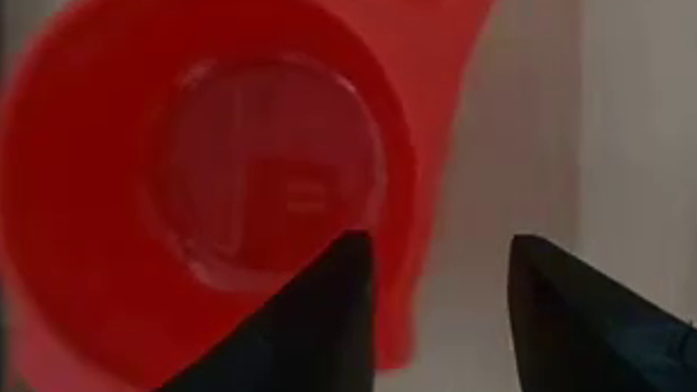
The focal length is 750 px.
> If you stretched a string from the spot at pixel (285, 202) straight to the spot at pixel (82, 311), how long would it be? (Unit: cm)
4.4 cm
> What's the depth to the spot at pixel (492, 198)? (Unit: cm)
15.7 cm
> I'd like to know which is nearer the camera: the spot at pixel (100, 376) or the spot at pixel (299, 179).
the spot at pixel (100, 376)
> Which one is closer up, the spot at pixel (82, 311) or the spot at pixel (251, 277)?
the spot at pixel (82, 311)
